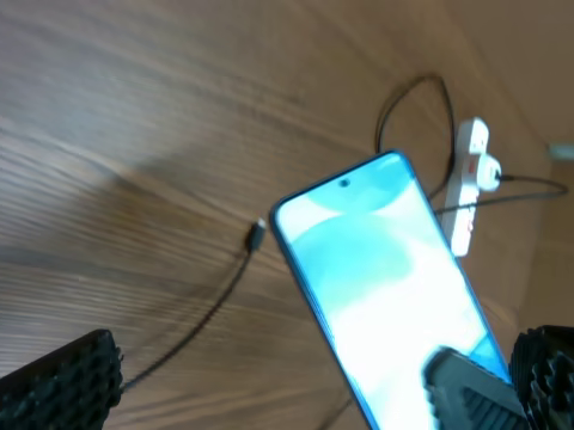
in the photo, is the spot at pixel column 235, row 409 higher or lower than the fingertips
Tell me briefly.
The spot at pixel column 235, row 409 is lower in the photo.
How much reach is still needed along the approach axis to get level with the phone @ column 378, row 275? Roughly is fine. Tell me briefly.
3 inches or so.
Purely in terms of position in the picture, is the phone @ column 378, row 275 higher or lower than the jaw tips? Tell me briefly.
The phone @ column 378, row 275 is higher in the picture.
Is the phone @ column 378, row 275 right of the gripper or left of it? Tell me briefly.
Right, judging by the image.
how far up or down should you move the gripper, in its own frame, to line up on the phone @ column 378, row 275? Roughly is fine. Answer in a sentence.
Go 1 inch down.
